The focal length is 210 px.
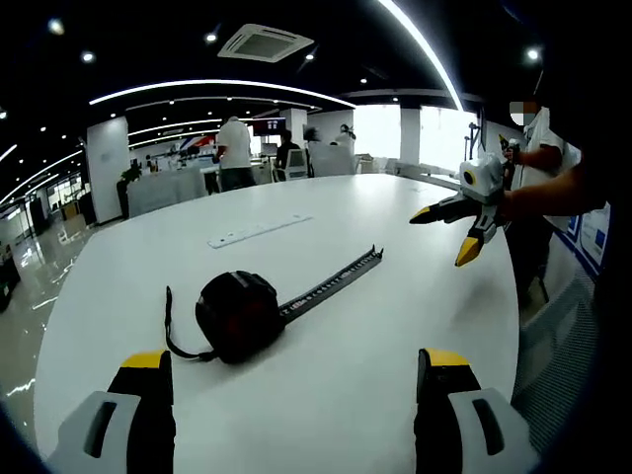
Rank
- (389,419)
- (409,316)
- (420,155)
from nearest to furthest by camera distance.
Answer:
(389,419), (409,316), (420,155)

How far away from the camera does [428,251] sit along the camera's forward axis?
16.26 inches

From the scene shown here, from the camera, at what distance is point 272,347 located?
215mm

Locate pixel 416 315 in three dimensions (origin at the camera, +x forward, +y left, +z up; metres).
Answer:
(0.248, -0.154, -0.091)

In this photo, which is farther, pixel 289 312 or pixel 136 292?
pixel 136 292

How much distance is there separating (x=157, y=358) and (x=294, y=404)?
5.32 inches

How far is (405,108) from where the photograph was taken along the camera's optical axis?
4.336m

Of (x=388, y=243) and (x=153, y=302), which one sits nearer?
(x=153, y=302)

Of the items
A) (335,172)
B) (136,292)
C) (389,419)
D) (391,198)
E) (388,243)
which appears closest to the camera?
(389,419)

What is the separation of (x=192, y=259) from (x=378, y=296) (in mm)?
357

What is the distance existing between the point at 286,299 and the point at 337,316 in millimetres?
75

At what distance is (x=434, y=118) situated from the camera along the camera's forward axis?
12.786 feet

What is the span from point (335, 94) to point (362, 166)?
249.5cm

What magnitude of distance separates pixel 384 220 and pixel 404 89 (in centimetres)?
559.1

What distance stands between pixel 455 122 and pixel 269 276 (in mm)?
5984

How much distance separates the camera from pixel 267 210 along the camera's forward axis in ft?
2.170

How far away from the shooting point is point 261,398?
158mm

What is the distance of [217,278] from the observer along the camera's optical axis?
188 mm

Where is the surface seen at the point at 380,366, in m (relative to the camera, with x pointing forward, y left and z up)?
(0.186, -0.081, -0.125)

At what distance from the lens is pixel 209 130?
551.1 centimetres

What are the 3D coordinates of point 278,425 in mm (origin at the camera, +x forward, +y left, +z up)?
(134, 22, -153)

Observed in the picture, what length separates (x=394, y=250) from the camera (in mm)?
417

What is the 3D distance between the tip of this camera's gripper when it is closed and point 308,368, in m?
0.099

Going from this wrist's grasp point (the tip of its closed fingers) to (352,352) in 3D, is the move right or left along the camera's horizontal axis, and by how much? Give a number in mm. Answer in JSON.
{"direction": "right", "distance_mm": 49}

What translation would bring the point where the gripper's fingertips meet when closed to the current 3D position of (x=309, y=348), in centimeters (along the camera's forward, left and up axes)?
(9.9, -0.2, -5.1)

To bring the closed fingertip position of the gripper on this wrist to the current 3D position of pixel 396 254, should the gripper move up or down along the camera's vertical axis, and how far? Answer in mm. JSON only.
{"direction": "up", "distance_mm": 48}
